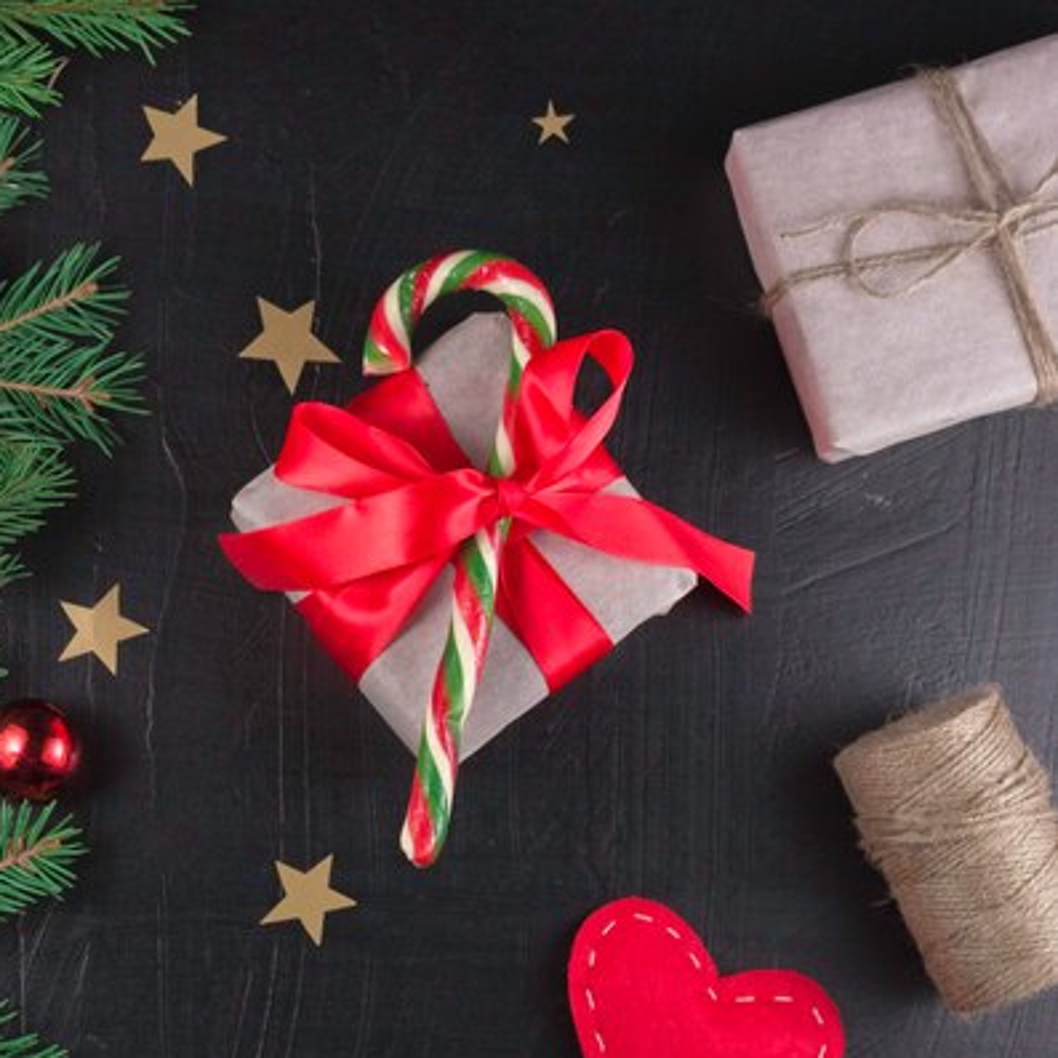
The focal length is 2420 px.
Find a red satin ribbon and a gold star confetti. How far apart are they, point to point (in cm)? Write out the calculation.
Red satin ribbon: at (457, 505), depth: about 55.5 cm
Gold star confetti: at (289, 339), depth: about 60.5 cm
Gap across the image: about 5.8 cm
Depth gap = 60.5 - 55.5 = 5.0 cm
Straight-line distance = sqrt(gap across the image^2 + depth gap^2) = sqrt(5.8^2 + 5.0^2) = 7.7 cm
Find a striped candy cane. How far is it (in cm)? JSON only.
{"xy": [481, 544], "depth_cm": 55.8}
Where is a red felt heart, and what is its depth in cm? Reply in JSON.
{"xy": [691, 1035], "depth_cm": 58.8}
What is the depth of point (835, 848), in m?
0.596
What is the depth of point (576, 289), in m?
0.602
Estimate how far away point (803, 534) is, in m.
0.597
